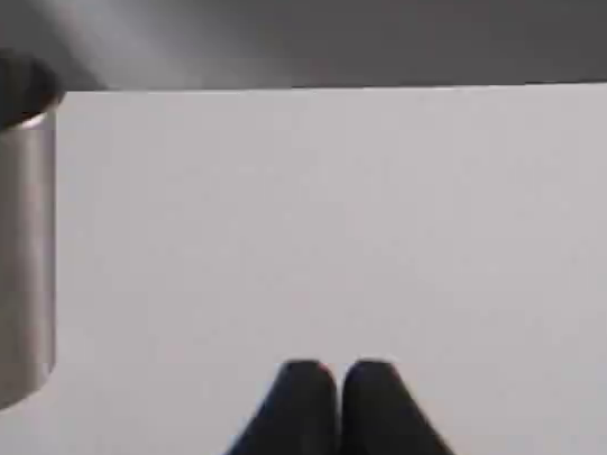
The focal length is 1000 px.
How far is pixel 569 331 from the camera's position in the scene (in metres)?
0.464

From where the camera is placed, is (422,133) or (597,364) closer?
(597,364)

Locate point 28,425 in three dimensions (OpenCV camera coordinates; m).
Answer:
(-0.104, 0.075, 0.386)

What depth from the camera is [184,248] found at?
50.4 cm

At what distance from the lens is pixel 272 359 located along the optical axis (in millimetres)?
431

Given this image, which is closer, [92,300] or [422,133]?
[92,300]

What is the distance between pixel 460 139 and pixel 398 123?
4.2cm

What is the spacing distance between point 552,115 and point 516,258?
19.9 cm

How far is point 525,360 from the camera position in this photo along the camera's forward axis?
1.455 feet

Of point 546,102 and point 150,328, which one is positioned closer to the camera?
point 150,328

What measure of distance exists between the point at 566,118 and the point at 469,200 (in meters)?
0.153

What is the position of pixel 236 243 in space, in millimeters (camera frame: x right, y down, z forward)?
(-34, 8, 511)

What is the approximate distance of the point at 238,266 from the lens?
493 mm

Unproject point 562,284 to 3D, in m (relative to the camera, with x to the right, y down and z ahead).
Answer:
(0.129, 0.028, 0.499)

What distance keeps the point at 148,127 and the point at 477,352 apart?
0.276 m

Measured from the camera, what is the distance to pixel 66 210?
1.734ft

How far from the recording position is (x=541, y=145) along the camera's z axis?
644mm

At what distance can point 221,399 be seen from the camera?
40.6 cm

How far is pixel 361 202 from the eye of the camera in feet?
1.832

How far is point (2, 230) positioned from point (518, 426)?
21.4 cm

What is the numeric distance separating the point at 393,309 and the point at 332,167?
0.483ft
